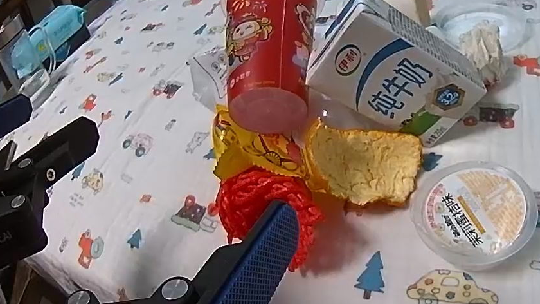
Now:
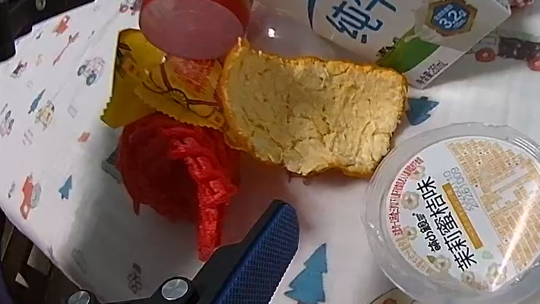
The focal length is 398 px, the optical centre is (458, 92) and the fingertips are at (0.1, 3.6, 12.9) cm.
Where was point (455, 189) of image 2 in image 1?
[465, 199]
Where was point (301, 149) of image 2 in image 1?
[357, 190]
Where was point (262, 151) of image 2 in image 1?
[335, 190]
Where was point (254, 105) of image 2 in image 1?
[325, 162]
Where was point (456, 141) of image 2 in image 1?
[461, 172]
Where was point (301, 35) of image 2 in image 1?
[344, 114]
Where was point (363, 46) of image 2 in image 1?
[391, 120]
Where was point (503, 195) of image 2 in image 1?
[494, 200]
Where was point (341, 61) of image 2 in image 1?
[377, 131]
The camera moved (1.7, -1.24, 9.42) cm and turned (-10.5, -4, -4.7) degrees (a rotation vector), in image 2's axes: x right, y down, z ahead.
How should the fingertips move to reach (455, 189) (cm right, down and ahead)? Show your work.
Match in image 1: (465, 199)
Lens distortion: small
Corrected for the turn = (465, 199) rotated by (10.5, 4, 4.7) degrees = (487, 125)
Disparity in y = 125 - 189 = -64 px
Pixels from centre = 125 - 92 = 33 px
Depth = (focal length · move down - pixels from centre · move ahead) / disparity = (398 · (-1.24) - 33 · 9.42) / (-64) = (-493.52 - 310.86) / (-64) = -804.38 / (-64) = 12.6 cm
Right of the camera = (x - centre x) · depth / focal length = (455 - 458) · 12.6 / 398 = -0.1 cm
Down from the camera = (y - centre y) · depth / focal length = (189 - 92) · 12.6 / 398 = 3.1 cm
From the fingertips = (right, down, depth) - fingertips = (-0.1, 3.1, 12.6) - (0.1, 3.6, 12.9) = (-0.2, -0.5, -0.3) cm
Is that point where the fingertips would close? yes
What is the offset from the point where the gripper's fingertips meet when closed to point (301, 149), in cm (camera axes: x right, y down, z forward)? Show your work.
Match in image 1: (357, 190)
Lens distortion: small
Corrected for the turn = (357, 190) rotated by (10.5, 4, 4.7) degrees = (384, 107)
Disparity in x = 384 - 301 = 83 px
Pixels from centre = 384 - 458 = -74 px
Depth = (focal length · move right - pixels from centre · move ahead) / disparity = (398 · 1.7 - (-74) · 9.42) / 83 = (676.6 - (-697.08)) / 83 = 1373.68 / 83 = 16.6 cm
Right of the camera ≈ -6.9 cm
Down from the camera ≈ 2.5 cm
From the fingertips = (right, down, depth) - fingertips = (-6.9, 2.5, 16.6) - (0.1, 3.6, 12.9) = (-7.0, -1.1, 3.7) cm
Is that point where the fingertips would close? no
